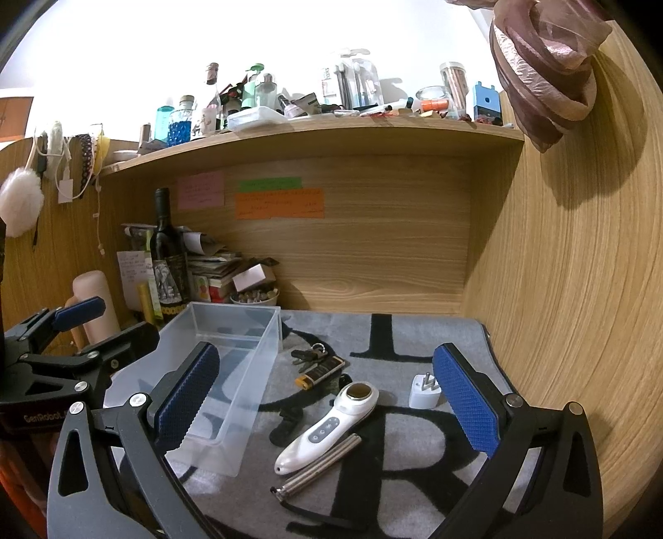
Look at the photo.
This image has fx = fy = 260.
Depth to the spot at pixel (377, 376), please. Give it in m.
0.339 m
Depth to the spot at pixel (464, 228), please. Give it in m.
0.479 m
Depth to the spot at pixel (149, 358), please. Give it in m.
0.263 m
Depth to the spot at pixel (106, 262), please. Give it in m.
0.411 m
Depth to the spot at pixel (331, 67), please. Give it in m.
0.388 m
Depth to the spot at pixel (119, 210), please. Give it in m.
0.438 m
